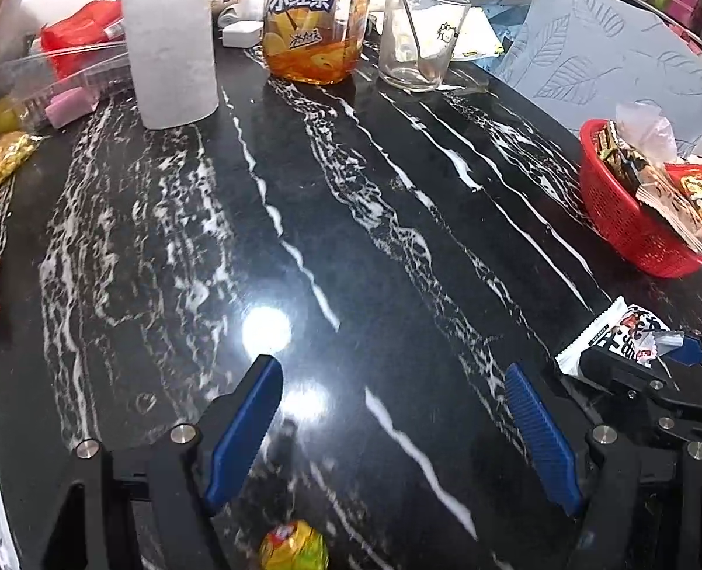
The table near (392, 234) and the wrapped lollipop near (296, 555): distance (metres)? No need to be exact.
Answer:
~0.18 m
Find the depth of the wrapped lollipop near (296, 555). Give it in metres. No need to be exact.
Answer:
~0.10 m
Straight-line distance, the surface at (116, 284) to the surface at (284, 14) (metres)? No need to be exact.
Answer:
~0.27 m
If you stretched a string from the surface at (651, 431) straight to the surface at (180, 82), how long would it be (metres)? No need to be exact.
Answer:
~0.37 m
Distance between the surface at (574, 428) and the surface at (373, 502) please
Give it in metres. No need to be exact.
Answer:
~0.10 m
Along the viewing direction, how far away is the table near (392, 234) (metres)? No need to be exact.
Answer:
~0.22 m
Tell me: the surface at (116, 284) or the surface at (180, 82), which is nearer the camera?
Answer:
the surface at (116, 284)
